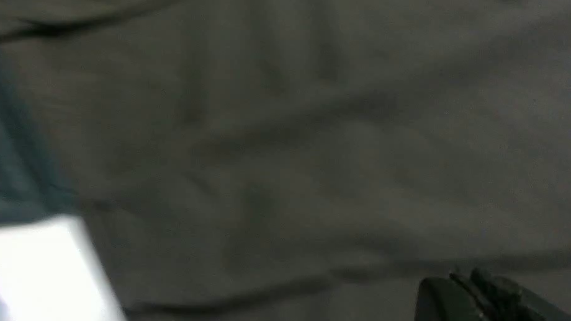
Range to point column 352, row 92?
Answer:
37.5 cm.
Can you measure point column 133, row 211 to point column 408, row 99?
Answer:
19.0 cm.
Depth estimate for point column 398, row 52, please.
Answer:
38.7 cm.
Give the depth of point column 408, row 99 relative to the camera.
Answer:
37.3 cm.
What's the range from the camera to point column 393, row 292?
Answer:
32.4 cm.
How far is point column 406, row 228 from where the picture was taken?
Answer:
33.7 cm.
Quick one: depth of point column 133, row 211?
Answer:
34.3 cm.
